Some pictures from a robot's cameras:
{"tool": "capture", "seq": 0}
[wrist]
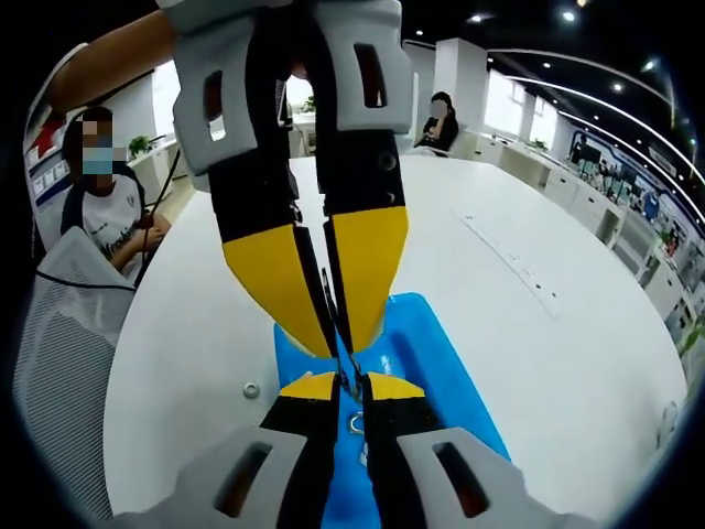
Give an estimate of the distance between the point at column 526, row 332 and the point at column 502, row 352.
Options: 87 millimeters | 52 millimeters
52 millimeters
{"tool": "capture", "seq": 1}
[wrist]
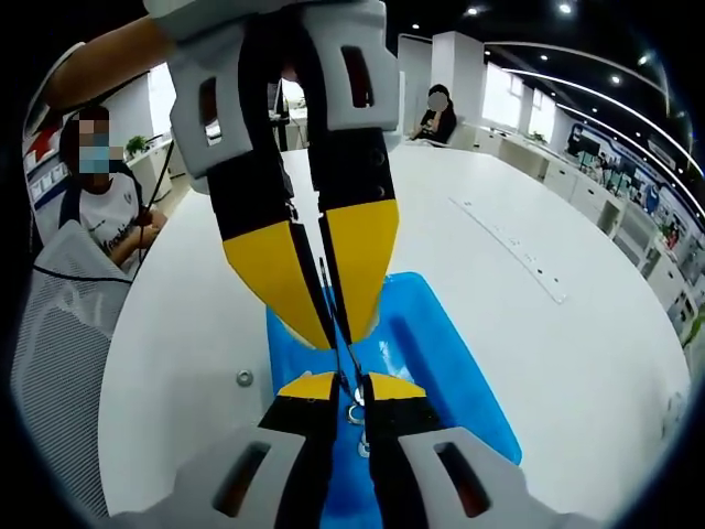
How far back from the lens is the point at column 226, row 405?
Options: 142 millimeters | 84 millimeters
142 millimeters
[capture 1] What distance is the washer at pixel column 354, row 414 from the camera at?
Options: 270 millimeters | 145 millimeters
145 millimeters
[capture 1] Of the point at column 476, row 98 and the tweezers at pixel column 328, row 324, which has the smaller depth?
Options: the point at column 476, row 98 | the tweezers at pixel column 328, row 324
the tweezers at pixel column 328, row 324
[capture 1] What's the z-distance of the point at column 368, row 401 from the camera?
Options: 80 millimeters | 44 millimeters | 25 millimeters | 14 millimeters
80 millimeters
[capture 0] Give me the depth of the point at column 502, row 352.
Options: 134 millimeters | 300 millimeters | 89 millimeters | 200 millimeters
200 millimeters
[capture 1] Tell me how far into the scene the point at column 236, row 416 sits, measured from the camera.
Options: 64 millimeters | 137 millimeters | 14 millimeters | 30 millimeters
137 millimeters
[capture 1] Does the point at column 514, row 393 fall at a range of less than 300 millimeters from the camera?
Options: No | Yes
Yes
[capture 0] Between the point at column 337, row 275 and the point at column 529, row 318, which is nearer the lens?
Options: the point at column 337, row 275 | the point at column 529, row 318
the point at column 337, row 275
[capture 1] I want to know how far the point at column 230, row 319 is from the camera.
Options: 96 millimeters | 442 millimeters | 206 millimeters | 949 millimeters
206 millimeters
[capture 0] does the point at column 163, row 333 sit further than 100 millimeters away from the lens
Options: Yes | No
Yes
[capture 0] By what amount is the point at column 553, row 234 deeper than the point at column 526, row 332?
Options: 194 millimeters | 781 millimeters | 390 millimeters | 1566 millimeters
194 millimeters
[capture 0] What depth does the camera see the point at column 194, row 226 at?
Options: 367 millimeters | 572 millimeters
367 millimeters
